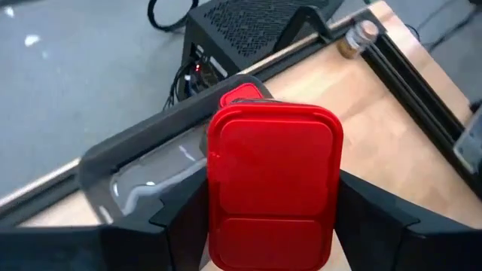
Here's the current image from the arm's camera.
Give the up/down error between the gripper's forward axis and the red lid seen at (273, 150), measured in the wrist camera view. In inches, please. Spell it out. Up one inch.
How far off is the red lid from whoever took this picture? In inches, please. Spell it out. Three inches.
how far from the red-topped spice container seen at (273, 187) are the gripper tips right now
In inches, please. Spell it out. One inch.
